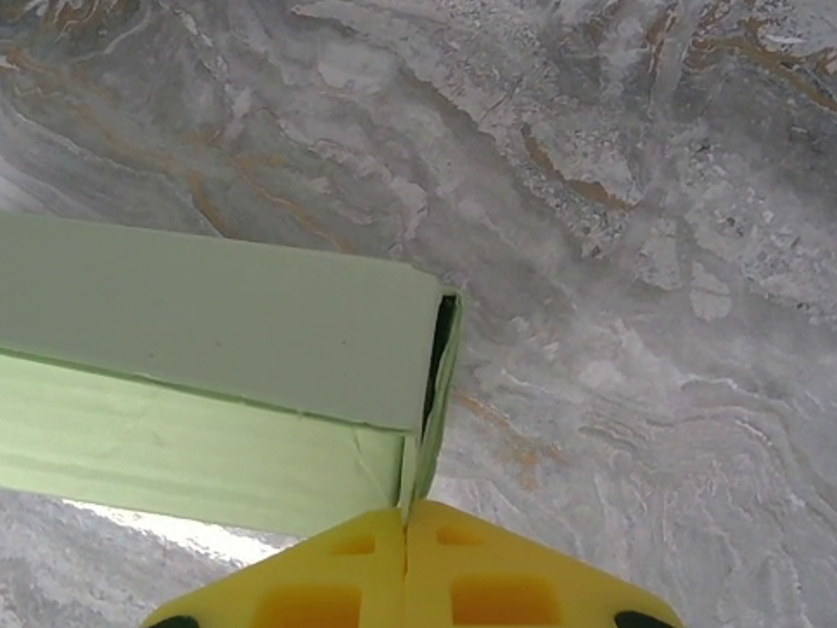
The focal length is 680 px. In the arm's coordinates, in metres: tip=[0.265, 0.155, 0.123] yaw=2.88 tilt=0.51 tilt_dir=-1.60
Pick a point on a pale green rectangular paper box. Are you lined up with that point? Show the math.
Pale green rectangular paper box: at (211, 379)
Spot straight below the gripper: (450, 423)
Gap right in the picture ≈ -0.024 m
Gap up in the picture ≈ 0.024 m
Picture right, in the arm's axes = (cos(yaw), sin(yaw)) = (cos(2.88), sin(2.88)) = (-0.966, 0.259)
Picture up, in the arm's axes = (-sin(yaw), cos(yaw)) = (-0.259, -0.966)
Move = gap right × picture right + gap up × picture up = -0.024 × (-0.966, 0.259) + 0.024 × (-0.259, -0.966) = (0.017, -0.029) m
New position = tip + move = (0.265, 0.155) + (0.017, -0.029) = (0.282, 0.126) m
Length of the move = √(0.017² + (-0.029)²) = 0.034 m
Lined up (within 0.02 m)? 0.034 ≥ 0.02, so no
